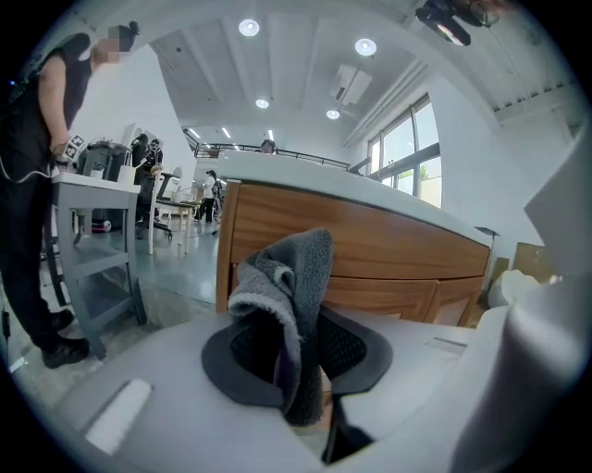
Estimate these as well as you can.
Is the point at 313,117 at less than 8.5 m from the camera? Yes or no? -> yes
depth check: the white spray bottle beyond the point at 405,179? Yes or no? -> not in the image
